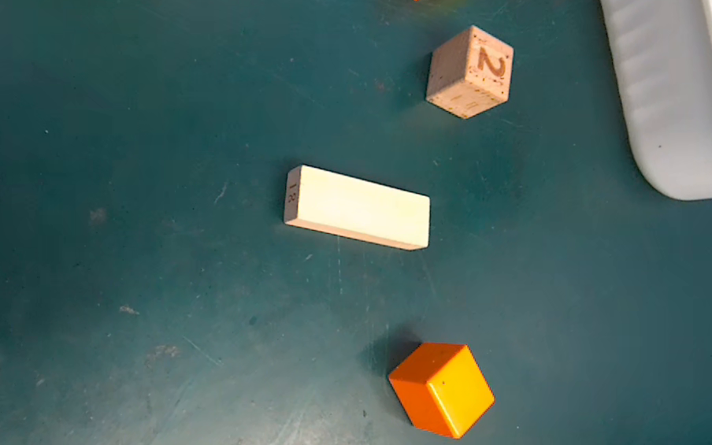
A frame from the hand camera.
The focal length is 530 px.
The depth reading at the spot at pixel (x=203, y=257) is 8.9in.
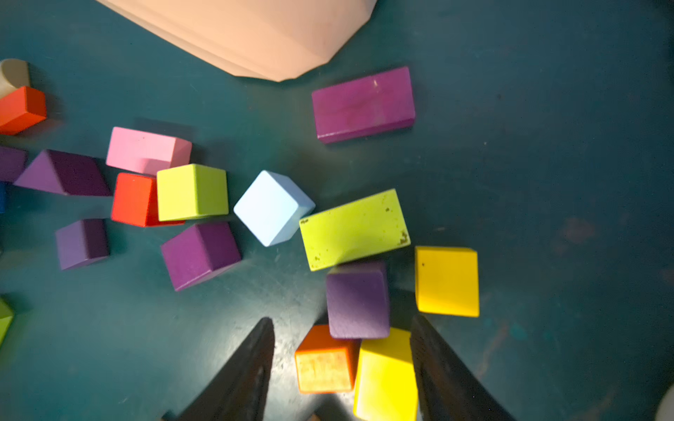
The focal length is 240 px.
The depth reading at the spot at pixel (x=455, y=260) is 4.7in.
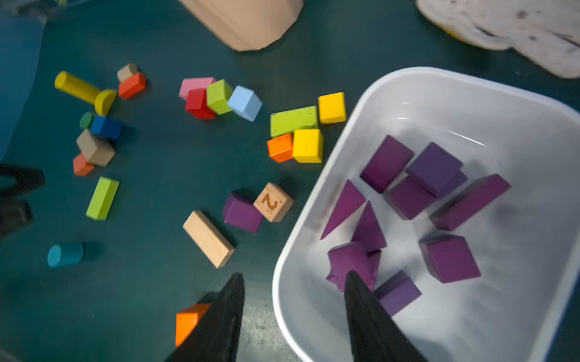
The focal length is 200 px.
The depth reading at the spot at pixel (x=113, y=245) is 12.7in.
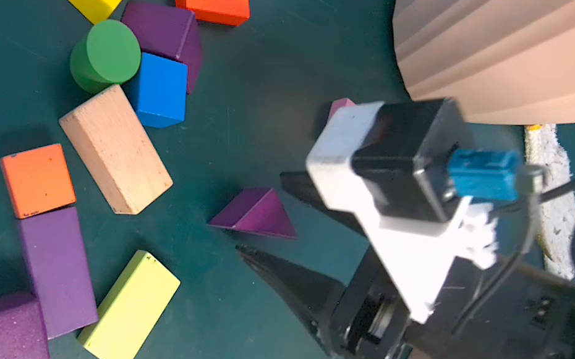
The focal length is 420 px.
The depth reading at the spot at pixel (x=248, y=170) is 11.7in.
